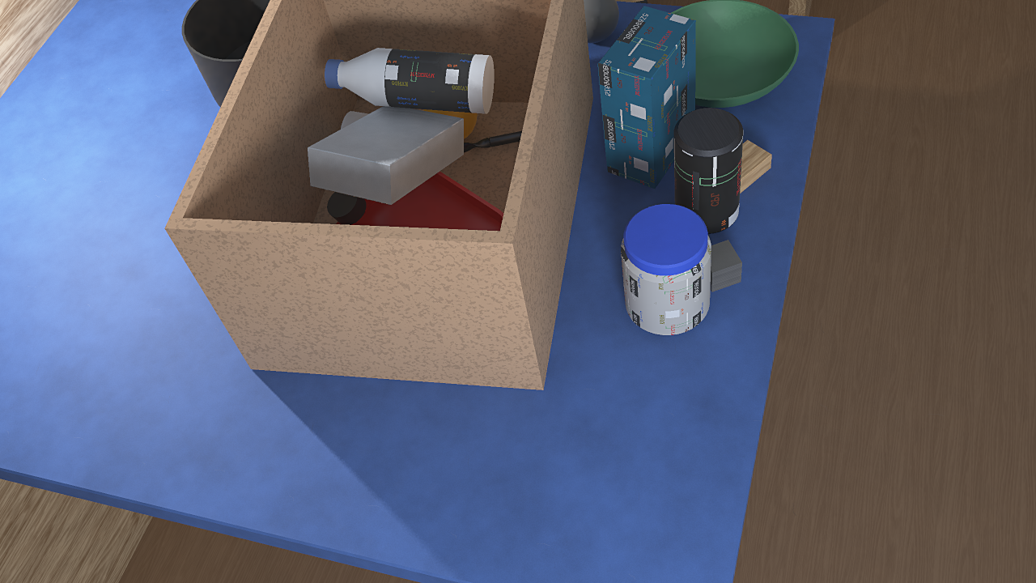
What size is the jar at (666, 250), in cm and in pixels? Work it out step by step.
True size ≈ 12.6 cm
Edge pixels: (666, 204), (666, 334)
Size in the image = 334 − 204 = 130 px
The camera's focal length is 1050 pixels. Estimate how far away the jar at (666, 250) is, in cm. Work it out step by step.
Distance = focal length × true size ÷ size in the image = 1050 × 12.6 ÷ 130 = 101.8 cm
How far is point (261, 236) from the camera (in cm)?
87.1
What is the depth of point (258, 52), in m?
1.011
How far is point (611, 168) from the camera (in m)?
1.147
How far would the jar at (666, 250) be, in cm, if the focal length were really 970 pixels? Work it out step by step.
Distance = focal length × true size ÷ size in the image = 970 × 12.6 ÷ 130 = 94.0 cm
